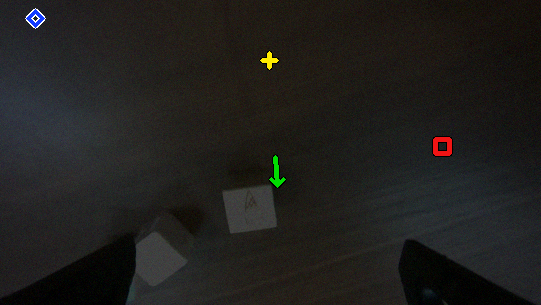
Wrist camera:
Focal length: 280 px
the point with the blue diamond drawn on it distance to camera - 6.4 in
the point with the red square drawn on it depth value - 7.8 in
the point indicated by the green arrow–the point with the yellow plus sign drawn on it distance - 3.4 in
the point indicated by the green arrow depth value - 7.8 in
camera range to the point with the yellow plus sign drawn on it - 6.9 in
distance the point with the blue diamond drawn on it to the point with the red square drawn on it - 11.0 in
